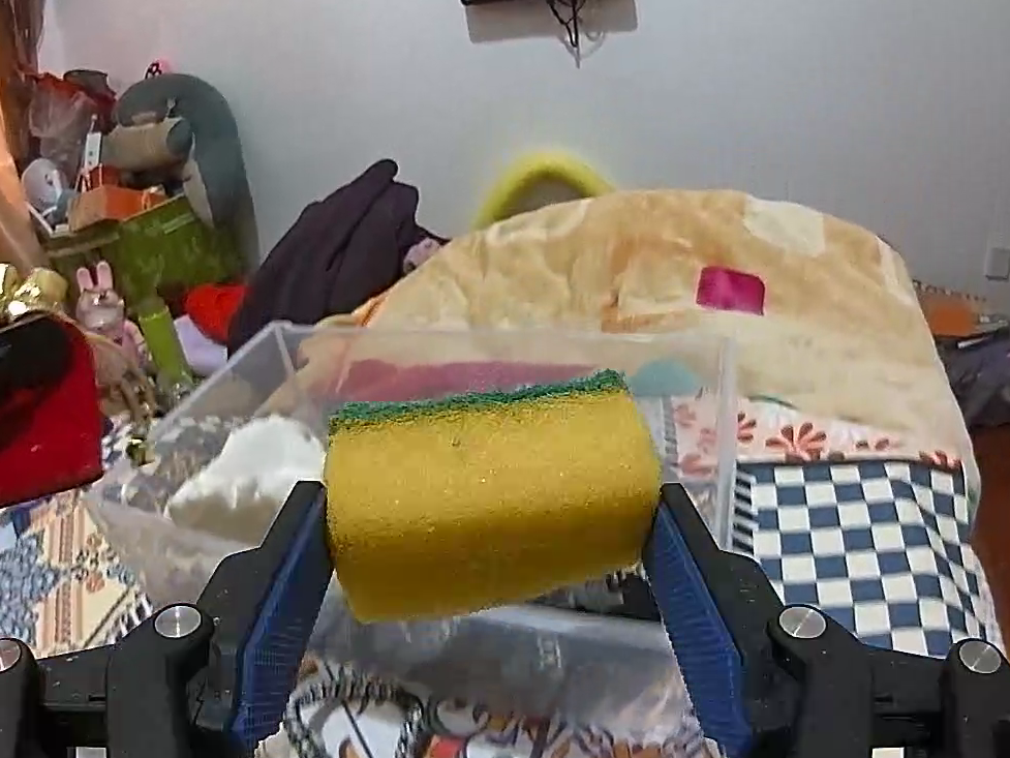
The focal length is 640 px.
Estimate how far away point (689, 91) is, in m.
1.411
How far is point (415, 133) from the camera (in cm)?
164.5
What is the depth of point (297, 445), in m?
0.272
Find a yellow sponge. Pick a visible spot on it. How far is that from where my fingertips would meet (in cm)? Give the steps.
Where the fingertips would meet: at (488, 519), depth ≈ 12.9 cm
Yellow sponge: at (464, 504), depth ≈ 10.8 cm
Ahead = object depth - fingertip depth = 10.8 - 12.9 = -2.1 cm
Right of the fingertips ≈ -0.4 cm
Down from the fingertips ≈ -0.9 cm
Straight-line distance = √(ahead² + right² + down²) = √((-2.1)² + (-0.4)² + (-0.9)²) = 2.3 cm
